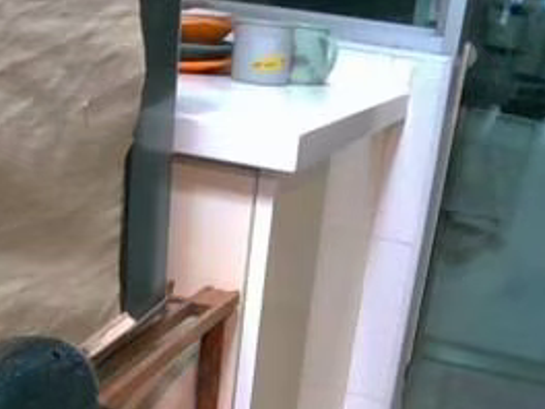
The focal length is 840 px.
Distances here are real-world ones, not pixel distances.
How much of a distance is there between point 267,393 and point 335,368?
0.864 ft

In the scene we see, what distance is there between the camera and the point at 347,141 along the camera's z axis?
3.026 ft

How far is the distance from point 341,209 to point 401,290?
25.5cm

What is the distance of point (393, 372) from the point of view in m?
1.228

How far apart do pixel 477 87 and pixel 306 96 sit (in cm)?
36.7

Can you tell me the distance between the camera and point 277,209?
31.68 inches

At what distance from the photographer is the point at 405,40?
3.791 feet

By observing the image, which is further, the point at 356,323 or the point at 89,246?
the point at 356,323

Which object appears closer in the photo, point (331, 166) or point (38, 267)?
point (38, 267)

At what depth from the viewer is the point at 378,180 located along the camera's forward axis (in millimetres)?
1151

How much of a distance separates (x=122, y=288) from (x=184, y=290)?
0.203 m

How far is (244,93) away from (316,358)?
13.07 inches

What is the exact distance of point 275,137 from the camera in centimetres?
77.1

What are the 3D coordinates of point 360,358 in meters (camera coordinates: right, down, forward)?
(0.130, 0.229, 1.229)

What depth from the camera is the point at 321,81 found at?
3.679 feet

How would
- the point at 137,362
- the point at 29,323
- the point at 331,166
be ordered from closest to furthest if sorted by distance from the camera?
the point at 29,323 < the point at 137,362 < the point at 331,166

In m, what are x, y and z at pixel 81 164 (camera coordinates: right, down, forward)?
(-0.118, -0.024, 0.530)

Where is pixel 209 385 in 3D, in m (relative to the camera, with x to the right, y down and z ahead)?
(-0.062, 0.178, 0.815)

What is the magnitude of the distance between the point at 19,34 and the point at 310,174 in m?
0.457

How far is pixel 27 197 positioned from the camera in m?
0.481

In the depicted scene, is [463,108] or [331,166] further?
[463,108]

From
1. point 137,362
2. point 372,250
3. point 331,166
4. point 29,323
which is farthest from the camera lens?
point 372,250

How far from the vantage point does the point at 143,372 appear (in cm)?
64.5
